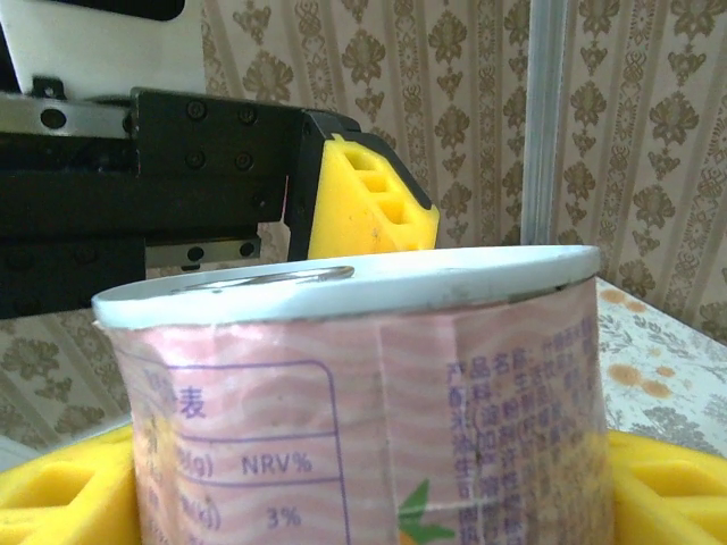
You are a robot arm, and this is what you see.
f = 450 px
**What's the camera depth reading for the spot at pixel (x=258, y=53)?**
around 55.8 centimetres

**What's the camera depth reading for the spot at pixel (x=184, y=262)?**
around 15.5 centimetres

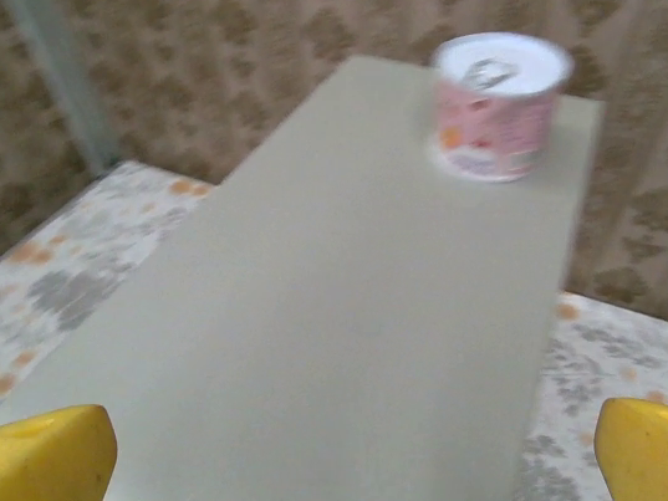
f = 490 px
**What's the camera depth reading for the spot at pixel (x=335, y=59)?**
around 60.5 centimetres

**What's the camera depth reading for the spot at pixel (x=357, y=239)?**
around 27.2 centimetres

